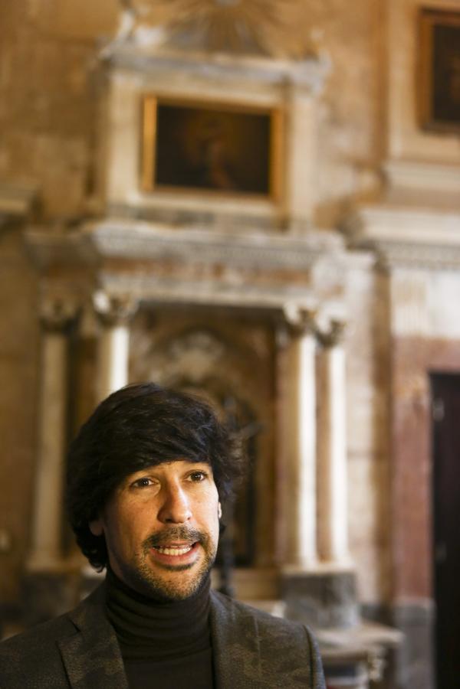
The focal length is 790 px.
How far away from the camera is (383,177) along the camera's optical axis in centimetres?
737

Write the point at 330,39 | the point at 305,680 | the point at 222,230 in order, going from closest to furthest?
the point at 305,680 < the point at 222,230 < the point at 330,39

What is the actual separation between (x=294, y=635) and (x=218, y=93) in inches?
223

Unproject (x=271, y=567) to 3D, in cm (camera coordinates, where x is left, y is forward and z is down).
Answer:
(-34, 657, 186)

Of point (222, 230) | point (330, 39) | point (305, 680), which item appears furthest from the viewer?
point (330, 39)

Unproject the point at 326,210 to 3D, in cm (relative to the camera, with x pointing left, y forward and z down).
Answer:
(-89, 726, -124)

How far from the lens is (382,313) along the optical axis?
7.19 m

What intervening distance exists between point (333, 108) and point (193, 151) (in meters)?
1.61

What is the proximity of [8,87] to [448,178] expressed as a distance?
13.3 feet

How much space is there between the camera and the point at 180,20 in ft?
21.4

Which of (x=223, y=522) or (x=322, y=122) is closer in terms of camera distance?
(x=223, y=522)

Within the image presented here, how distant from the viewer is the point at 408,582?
6.85 meters

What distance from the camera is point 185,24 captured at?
6.56 meters

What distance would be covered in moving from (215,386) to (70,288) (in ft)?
4.88

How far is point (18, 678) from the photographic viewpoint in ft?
4.82

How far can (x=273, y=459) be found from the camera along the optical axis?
6.69m

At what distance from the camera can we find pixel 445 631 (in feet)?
22.9

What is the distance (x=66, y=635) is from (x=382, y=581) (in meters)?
5.82

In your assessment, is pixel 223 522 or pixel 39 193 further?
pixel 39 193

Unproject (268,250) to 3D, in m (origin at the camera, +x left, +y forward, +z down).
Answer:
(-0.31, 6.28, -0.75)

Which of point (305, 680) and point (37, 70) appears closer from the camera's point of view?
point (305, 680)

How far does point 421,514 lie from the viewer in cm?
695

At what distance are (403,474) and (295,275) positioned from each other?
6.72ft
